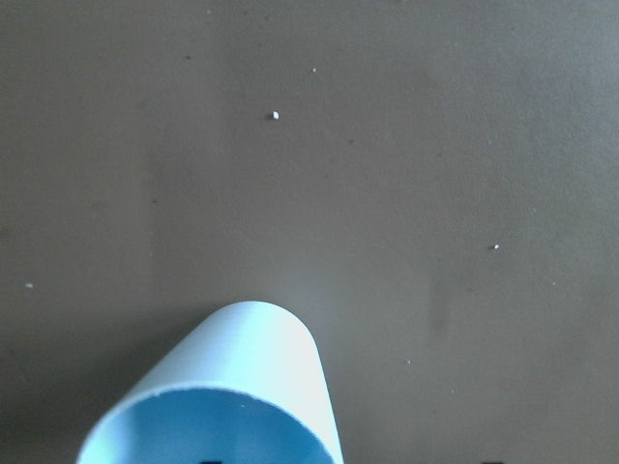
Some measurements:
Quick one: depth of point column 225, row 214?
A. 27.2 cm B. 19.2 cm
B
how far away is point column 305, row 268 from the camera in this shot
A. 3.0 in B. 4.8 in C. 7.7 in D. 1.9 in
C
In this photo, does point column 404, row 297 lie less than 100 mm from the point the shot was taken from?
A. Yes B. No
B
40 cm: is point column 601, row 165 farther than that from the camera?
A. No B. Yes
A
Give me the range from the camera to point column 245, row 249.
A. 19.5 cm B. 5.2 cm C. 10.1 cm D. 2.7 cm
A
